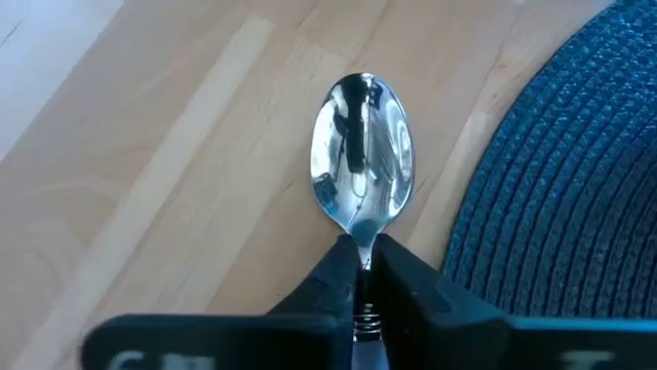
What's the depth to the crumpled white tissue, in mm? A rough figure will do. Can't see any crumpled white tissue.
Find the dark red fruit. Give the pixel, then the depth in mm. Not in frame.
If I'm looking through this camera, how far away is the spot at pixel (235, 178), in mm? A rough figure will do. 108mm.
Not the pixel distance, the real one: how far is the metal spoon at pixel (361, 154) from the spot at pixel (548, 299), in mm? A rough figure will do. 71mm.
